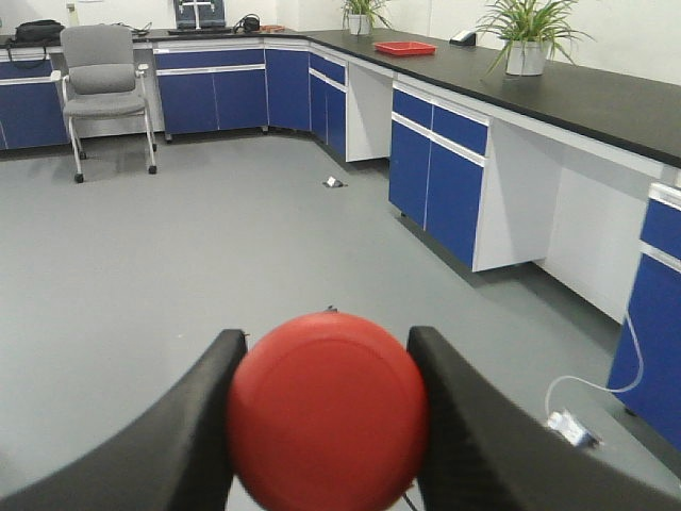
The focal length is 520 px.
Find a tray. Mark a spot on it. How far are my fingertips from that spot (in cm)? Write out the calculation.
Where the fingertips would meet: pixel (330, 363), depth: about 12.0 cm
Tray: pixel (400, 48), depth: about 270.7 cm
Forward = object depth - fingertip depth = 270.7 - 12.0 = 258.7 cm
Right of the fingertips: about 36.2 cm
Down from the fingertips: about -97.4 cm
Total distance = sqrt(forward^2 + right^2 + down^2) = sqrt(258.7^2 + 36.2^2 + (-97.4)^2) = 278.8 cm
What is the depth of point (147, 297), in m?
2.038
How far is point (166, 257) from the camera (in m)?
2.330
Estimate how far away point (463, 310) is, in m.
1.934
